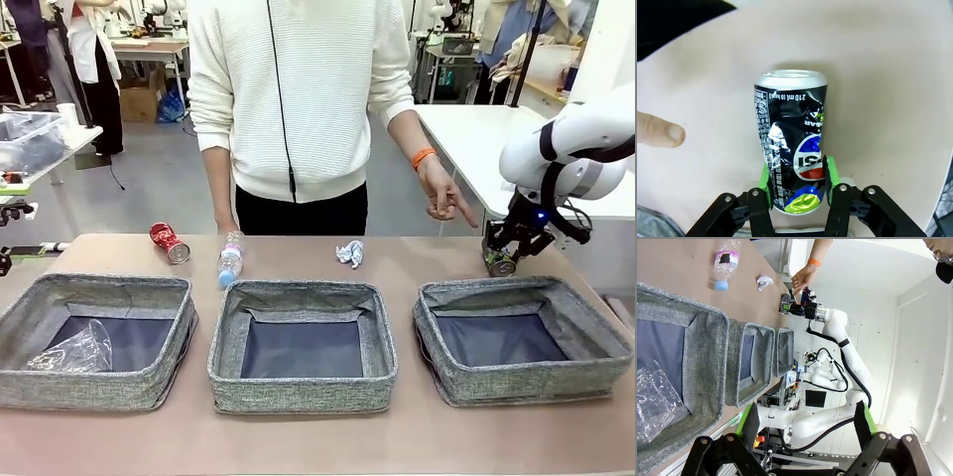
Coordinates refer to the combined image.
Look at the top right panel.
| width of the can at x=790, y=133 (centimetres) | 4.0 |
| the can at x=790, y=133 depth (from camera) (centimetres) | 10.9 |
